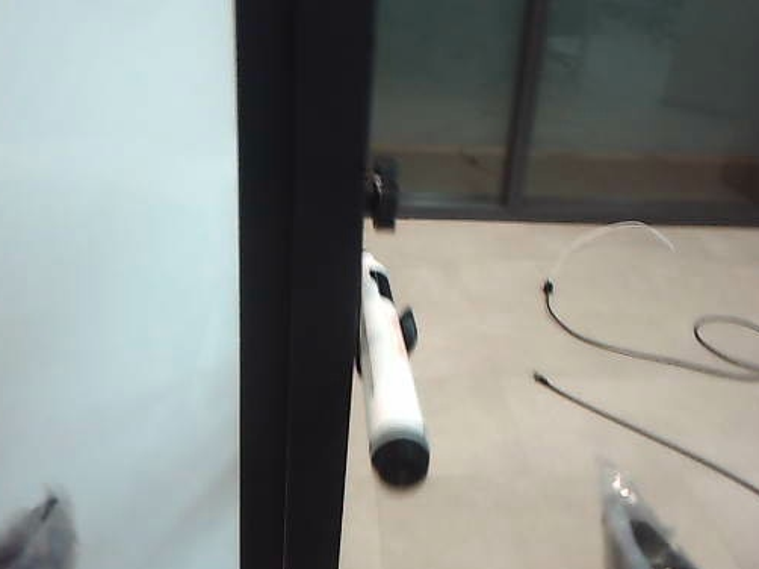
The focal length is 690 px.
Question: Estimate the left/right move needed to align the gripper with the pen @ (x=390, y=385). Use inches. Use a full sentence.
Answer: Compared with the fingertips, the pen @ (x=390, y=385) sits off to the side by 0.2 in to the right.

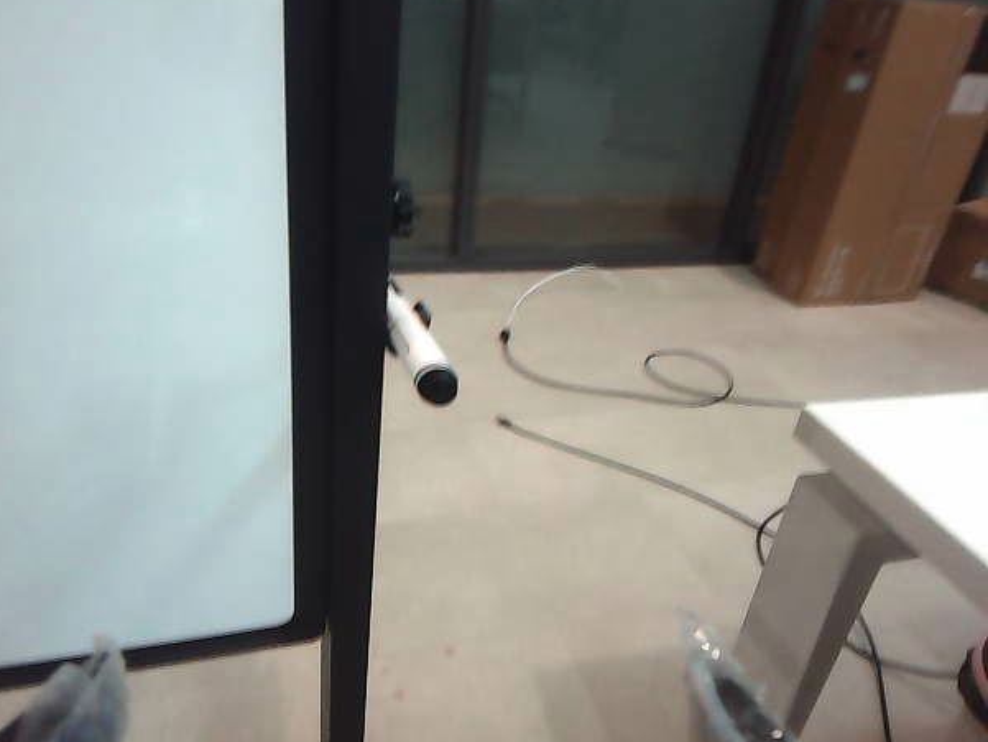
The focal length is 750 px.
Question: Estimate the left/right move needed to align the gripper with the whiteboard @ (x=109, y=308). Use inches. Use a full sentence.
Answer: Compared with the fingertips, the whiteboard @ (x=109, y=308) sits off to the side by 5.0 in to the left.

